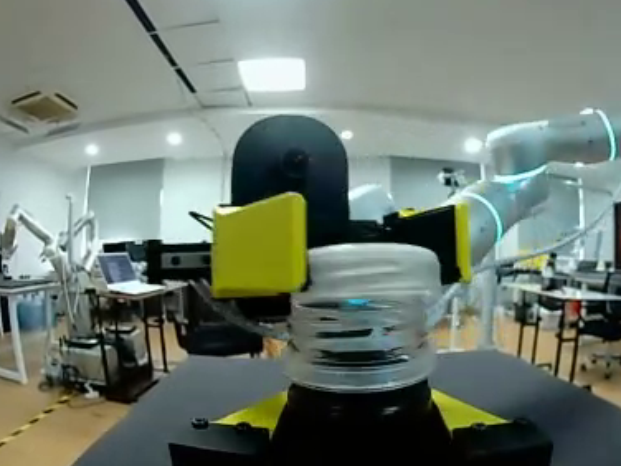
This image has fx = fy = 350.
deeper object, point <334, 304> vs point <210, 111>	Point <210, 111>.
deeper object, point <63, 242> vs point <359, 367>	Point <63, 242>.
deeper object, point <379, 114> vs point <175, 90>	Point <379, 114>.
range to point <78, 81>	6.9 feet.
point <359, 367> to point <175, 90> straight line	9.6 feet.
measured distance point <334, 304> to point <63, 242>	9.4 feet.
